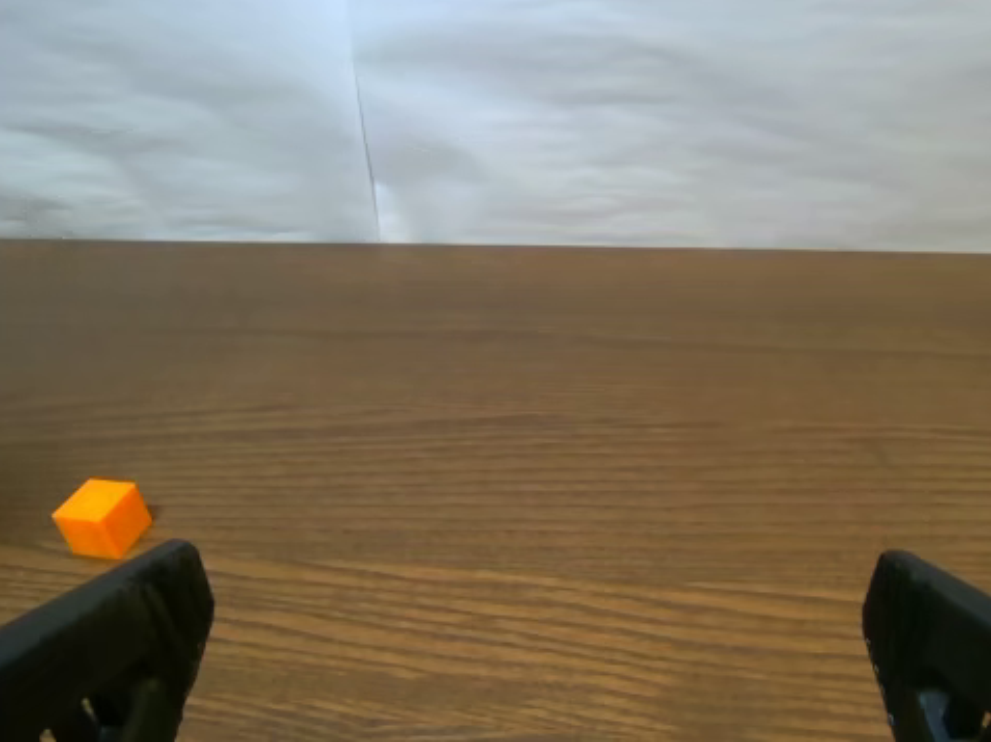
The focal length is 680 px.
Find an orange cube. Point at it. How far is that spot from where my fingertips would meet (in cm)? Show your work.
Where the fingertips would meet: pixel (541, 577), depth ≈ 9.8 cm
Orange cube: pixel (102, 520), depth ≈ 31.5 cm
Ahead = object depth - fingertip depth = 31.5 - 9.8 = 21.7 cm
Right of the fingertips ≈ -20.4 cm
Down from the fingertips ≈ 3.9 cm
Straight-line distance = √(ahead² + right² + down²) = √(21.7² + (-20.4)² + 3.9²) = 30.0 cm
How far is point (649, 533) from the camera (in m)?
0.33
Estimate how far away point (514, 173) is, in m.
0.59
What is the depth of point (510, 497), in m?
0.35
